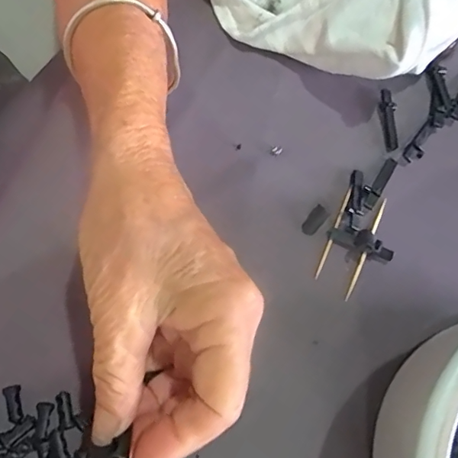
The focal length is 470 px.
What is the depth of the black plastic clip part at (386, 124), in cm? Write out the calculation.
Endpoints: (385, 88), (389, 152)
Real size ≈ 3.7 cm
Size in pixels = √((389 − 385)² + (152 − 88)²) = 64 px
Depth = focal length × real size / size in pixels = 470 × 3.7 / 64 = 27.2 cm
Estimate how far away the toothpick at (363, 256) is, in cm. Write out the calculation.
Endpoints: (385, 198), (346, 301)
Real size ≈ 6.0 cm
Size in pixels = √((385 − 346)² + (301 − 198)²) = 110 px
Depth = focal length × real size / size in pixels = 470 × 6.0 / 110 = 25.6 cm
